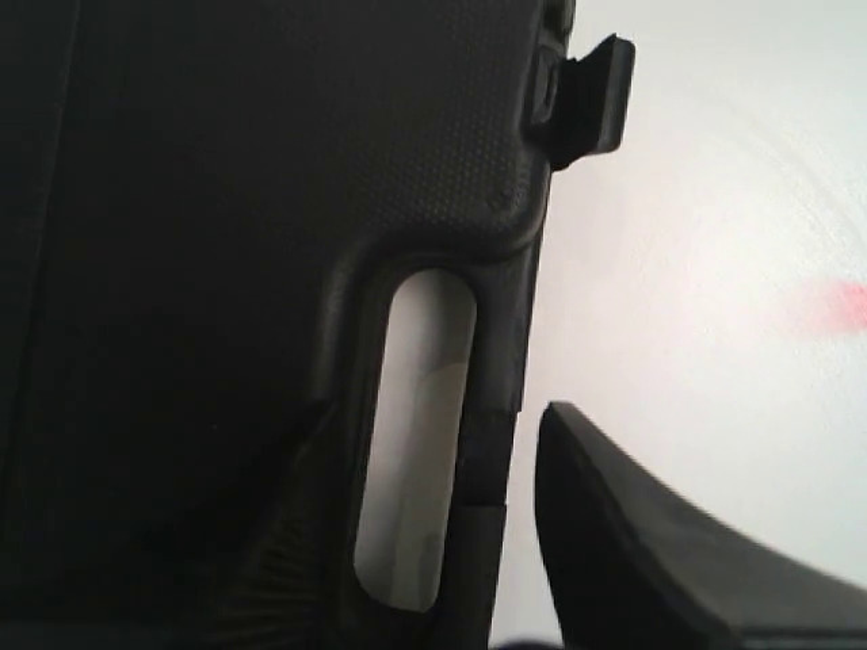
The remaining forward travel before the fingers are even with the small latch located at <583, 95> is 60 mm.
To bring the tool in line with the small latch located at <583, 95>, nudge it right.
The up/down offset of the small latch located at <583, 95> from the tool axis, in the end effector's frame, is 63 mm up.
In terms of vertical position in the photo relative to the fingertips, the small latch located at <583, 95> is further up.
